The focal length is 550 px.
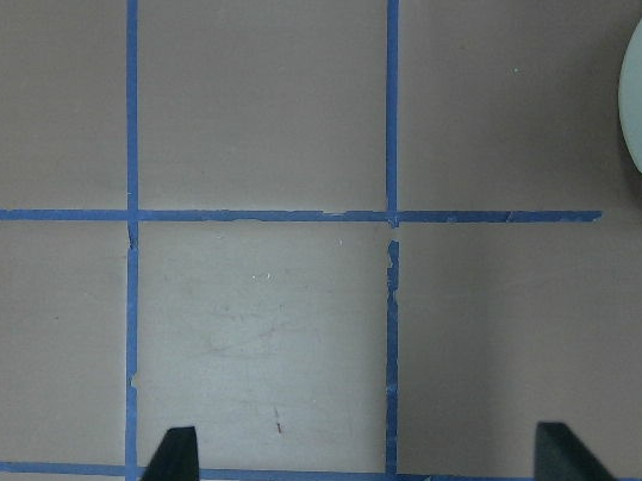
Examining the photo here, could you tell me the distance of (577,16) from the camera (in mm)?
487

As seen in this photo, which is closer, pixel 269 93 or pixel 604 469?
pixel 604 469

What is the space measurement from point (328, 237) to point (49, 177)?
0.266 metres

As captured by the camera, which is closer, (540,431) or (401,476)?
(540,431)

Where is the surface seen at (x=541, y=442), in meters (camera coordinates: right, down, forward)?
(0.056, 0.052, 0.141)

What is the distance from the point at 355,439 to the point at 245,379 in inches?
4.48

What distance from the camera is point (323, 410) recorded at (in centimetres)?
50.2

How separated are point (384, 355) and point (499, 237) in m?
0.148

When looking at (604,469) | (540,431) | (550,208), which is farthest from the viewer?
(550,208)

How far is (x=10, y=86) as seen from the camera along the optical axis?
0.514 metres

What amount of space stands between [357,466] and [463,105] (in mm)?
340

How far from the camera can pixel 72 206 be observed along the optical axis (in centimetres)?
51.2

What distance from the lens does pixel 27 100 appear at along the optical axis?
0.513 metres

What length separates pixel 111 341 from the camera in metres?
0.512

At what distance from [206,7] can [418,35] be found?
0.639ft

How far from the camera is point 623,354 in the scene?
48.8cm

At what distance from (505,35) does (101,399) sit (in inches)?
19.53

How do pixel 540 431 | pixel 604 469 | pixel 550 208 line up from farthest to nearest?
pixel 550 208, pixel 540 431, pixel 604 469

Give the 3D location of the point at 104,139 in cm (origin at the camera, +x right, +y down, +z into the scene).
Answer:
(-20.1, -9.3, 51.0)

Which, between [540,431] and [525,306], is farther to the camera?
[525,306]

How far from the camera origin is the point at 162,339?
0.509m

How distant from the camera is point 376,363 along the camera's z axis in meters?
0.499

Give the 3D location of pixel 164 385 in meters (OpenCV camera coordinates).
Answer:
(-0.144, 0.134, 0.509)
